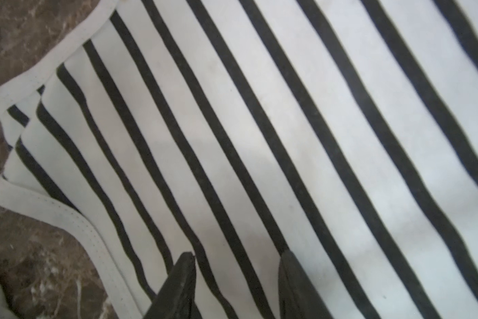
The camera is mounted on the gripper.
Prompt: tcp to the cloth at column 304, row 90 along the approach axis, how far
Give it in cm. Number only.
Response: 2.6

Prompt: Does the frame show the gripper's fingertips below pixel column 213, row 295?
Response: no

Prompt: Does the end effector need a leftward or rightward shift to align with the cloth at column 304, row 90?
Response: right

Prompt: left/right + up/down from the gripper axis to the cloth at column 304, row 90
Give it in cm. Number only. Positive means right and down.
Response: (2.7, -6.1)

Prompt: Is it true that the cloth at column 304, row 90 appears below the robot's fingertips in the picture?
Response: no

